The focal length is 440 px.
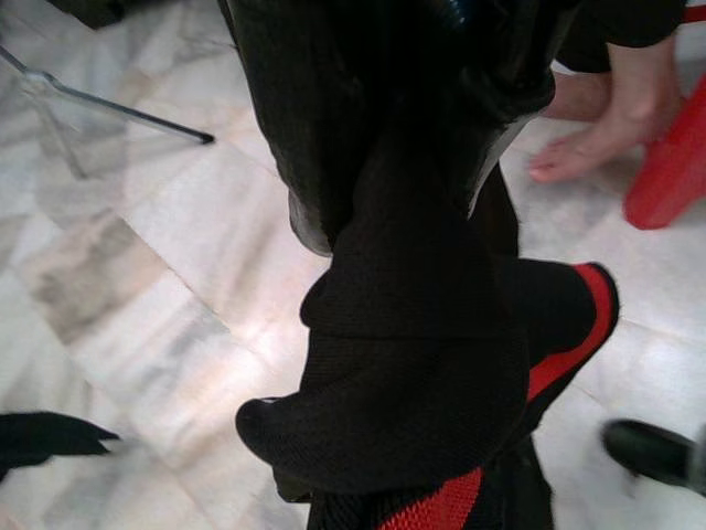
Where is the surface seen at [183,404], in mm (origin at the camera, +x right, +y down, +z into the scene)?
(-335, 263, 873)

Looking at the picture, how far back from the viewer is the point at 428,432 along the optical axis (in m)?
0.056

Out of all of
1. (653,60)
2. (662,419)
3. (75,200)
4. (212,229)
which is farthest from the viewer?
(75,200)

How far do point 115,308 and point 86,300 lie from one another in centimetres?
9.5

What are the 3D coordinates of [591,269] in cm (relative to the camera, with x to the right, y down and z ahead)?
(8.9, -0.1, 16.3)

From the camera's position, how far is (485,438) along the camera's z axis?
0.058 metres

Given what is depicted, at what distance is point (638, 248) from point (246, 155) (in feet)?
2.709

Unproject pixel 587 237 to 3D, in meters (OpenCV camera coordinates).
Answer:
(0.410, -0.059, 0.767)

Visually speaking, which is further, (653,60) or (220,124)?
(220,124)

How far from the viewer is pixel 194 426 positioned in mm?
851

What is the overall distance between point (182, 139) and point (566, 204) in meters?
0.911

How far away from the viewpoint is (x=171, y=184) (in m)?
1.083

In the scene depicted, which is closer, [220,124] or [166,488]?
[166,488]

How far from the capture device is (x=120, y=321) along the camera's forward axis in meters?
0.988

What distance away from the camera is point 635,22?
0.500m

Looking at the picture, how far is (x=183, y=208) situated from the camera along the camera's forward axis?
3.430 ft

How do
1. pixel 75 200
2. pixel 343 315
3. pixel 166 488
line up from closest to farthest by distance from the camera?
pixel 343 315 < pixel 166 488 < pixel 75 200

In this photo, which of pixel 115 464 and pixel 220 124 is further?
pixel 220 124

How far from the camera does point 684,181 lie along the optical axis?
2.049ft

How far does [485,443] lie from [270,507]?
2.679 feet

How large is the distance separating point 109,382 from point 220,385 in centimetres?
27.2

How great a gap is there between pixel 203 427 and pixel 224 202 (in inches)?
19.23

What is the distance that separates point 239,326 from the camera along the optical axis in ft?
2.945
